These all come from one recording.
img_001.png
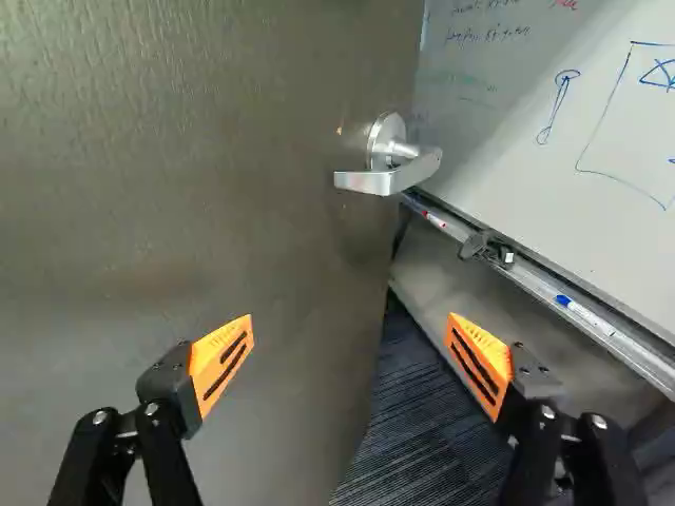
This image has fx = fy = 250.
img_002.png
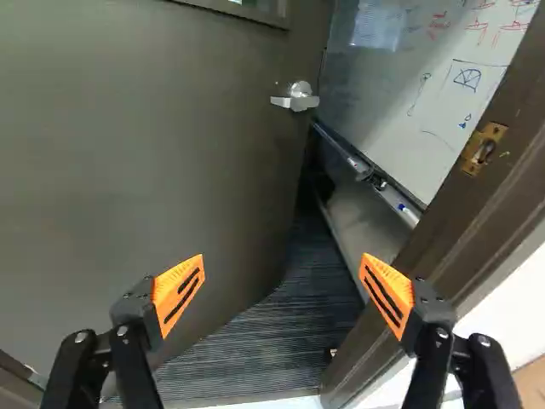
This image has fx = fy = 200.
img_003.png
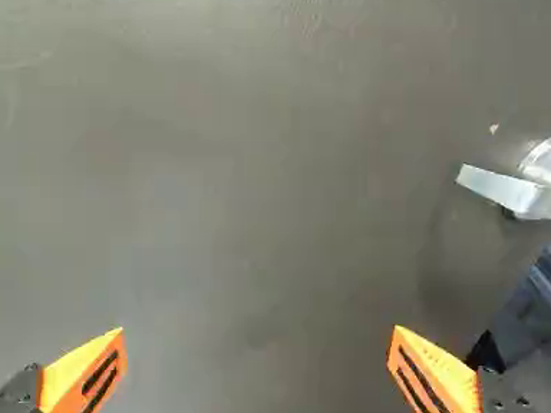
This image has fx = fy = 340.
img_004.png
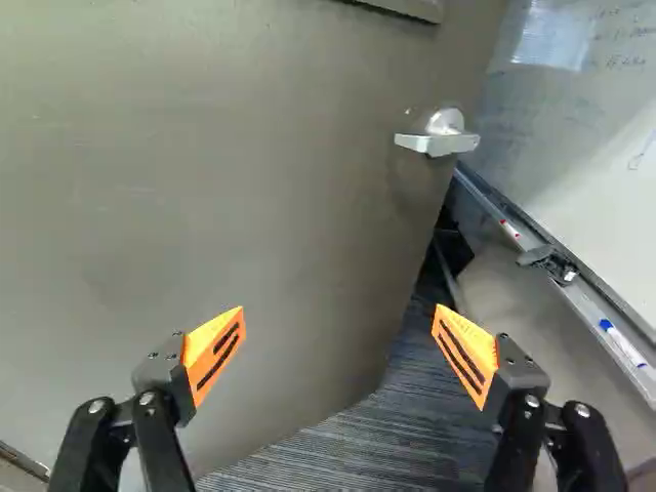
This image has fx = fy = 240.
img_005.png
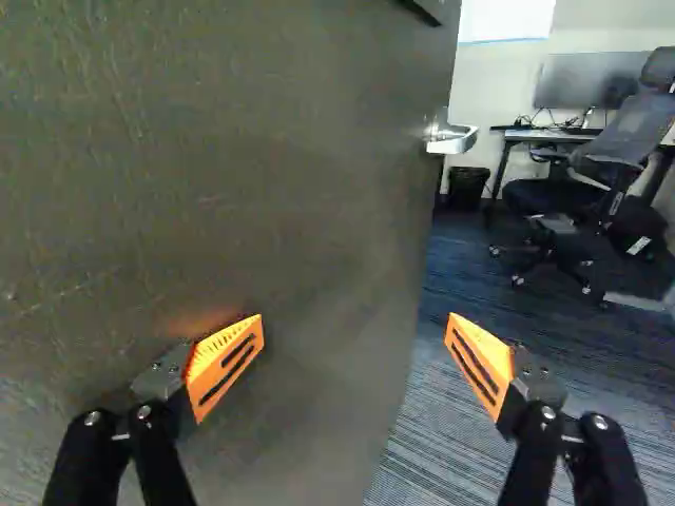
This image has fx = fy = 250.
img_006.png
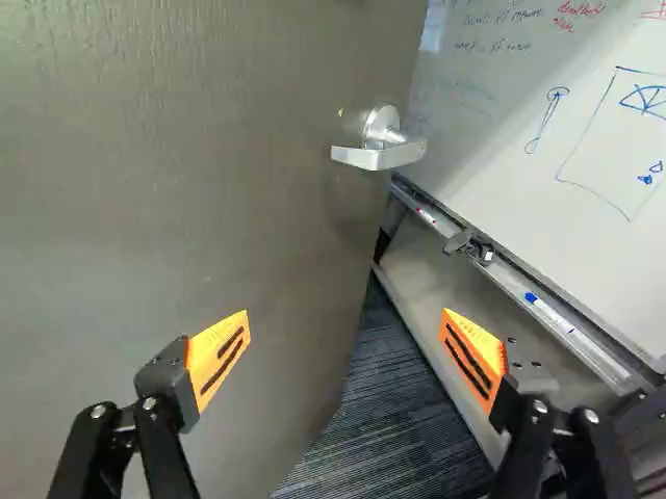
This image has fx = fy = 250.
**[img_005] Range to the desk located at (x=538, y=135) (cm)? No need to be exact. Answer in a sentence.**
The distance between the lens and the desk located at (x=538, y=135) is 190 cm.

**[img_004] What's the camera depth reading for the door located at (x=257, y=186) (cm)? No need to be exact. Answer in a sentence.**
The door located at (x=257, y=186) sits 35 cm from the camera.

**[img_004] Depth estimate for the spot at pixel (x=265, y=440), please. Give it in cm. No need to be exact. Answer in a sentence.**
The camera is separated from the spot at pixel (x=265, y=440) by 82 cm.

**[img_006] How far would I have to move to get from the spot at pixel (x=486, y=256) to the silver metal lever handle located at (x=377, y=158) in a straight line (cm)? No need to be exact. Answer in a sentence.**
The 3D distance between the spot at pixel (x=486, y=256) and the silver metal lever handle located at (x=377, y=158) comes to 61 cm.

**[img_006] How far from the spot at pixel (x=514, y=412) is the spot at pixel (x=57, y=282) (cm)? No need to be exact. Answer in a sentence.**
A straight line from the spot at pixel (x=57, y=282) to the spot at pixel (x=514, y=412) would be 26 cm long.

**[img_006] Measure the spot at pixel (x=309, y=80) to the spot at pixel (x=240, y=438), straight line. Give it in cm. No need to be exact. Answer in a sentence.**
As the crow flies, the spot at pixel (x=309, y=80) to the spot at pixel (x=240, y=438) is 55 cm.

